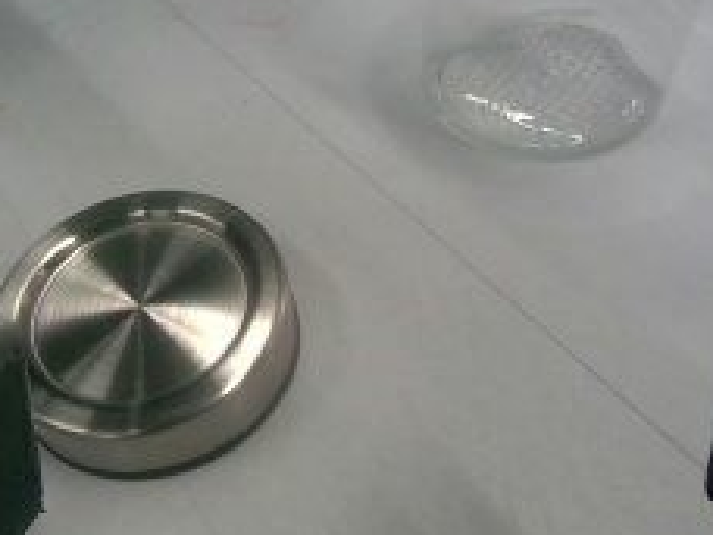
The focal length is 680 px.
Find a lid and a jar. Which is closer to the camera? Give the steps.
Lid: pixel (145, 326), depth: about 15.6 cm
Jar: pixel (545, 82), depth: about 21.9 cm
Compare the depths: 15.6 < 21.9
Closer to the camera: lid
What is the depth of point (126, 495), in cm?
15.2
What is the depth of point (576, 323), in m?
0.17
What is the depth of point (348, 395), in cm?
16.1
